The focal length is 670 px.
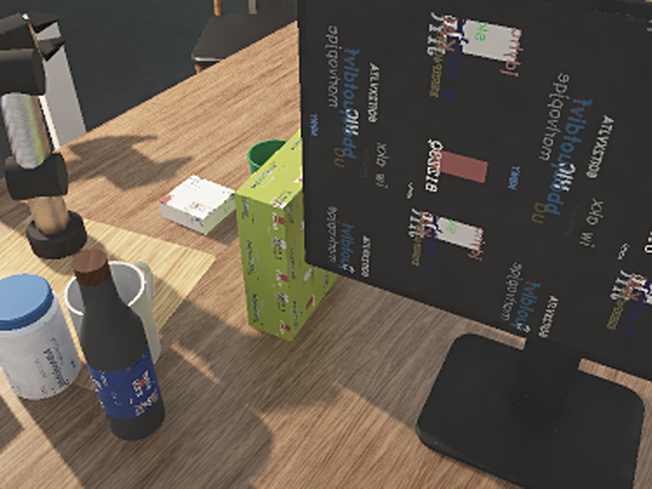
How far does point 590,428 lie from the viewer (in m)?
0.712

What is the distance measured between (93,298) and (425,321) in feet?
1.361

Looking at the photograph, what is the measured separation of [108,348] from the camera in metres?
0.624

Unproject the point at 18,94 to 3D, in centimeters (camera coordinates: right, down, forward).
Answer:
(-37.4, -18.2, 81.3)

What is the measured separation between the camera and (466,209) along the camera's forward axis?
1.960ft

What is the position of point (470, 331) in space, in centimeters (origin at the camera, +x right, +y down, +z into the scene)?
(17.9, 10.7, 82.9)

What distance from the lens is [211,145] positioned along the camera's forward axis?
1149mm

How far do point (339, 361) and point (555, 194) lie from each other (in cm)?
35.2

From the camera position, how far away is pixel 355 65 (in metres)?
0.560

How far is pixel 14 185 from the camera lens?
2.793 feet

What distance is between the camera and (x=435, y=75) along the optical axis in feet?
1.744

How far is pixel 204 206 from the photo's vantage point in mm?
972

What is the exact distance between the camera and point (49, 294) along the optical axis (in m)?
0.702

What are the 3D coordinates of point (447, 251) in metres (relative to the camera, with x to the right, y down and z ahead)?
(0.117, 0.006, 0.638)

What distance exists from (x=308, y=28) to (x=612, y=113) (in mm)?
253
